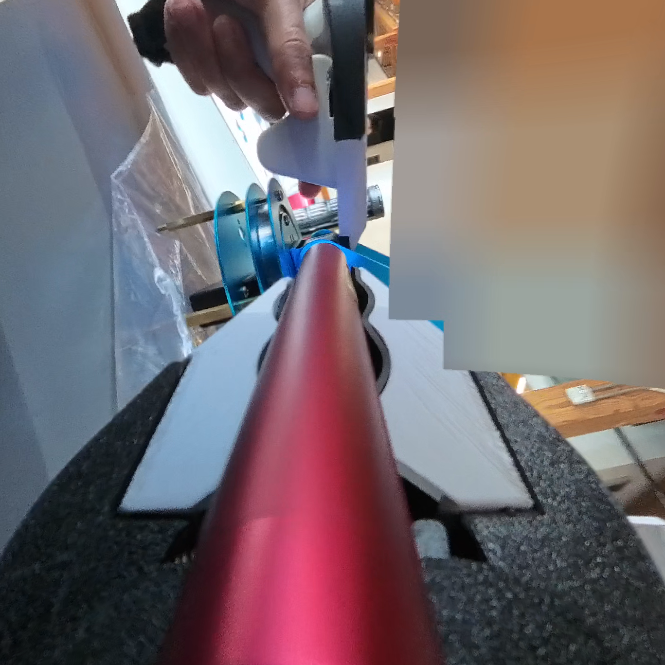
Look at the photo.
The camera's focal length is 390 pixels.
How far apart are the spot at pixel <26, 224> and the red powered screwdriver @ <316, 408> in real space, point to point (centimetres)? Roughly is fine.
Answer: 14
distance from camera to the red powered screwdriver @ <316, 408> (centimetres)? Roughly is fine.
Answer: 6
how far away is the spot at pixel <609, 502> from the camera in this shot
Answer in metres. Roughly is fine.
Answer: 0.06
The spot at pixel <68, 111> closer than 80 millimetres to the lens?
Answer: No
